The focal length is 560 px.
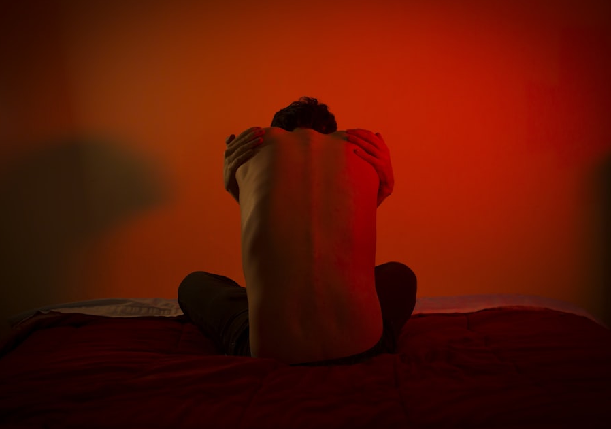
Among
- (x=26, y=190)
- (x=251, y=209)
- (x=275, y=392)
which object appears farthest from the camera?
(x=26, y=190)

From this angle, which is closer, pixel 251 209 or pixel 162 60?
pixel 251 209

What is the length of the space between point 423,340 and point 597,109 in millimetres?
1948

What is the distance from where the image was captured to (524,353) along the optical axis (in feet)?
4.75

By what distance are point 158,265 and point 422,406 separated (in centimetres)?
228

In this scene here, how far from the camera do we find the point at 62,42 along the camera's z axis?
2.95 metres

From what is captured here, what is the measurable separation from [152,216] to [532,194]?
2045mm

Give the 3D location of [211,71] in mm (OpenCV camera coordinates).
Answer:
(-500, -756, 2985)

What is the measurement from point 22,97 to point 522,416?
283 cm

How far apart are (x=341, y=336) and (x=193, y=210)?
1.92 m

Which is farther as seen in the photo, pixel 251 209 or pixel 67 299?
pixel 67 299

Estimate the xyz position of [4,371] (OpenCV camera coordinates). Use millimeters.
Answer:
(-744, 388, 1381)

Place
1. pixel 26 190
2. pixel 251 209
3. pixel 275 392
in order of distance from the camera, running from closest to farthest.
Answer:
pixel 275 392, pixel 251 209, pixel 26 190

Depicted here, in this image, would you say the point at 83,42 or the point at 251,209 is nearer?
the point at 251,209

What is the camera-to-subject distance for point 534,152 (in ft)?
9.74

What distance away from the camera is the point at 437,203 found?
3.04 m

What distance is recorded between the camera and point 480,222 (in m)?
3.03

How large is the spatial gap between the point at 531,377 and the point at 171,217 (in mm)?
2234

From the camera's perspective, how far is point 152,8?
294cm

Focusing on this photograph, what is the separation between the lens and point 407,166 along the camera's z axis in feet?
9.91

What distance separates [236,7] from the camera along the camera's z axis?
2.94 m

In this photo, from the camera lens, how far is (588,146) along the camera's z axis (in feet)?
9.60

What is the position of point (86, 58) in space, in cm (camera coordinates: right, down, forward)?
(-116, -82, 298)
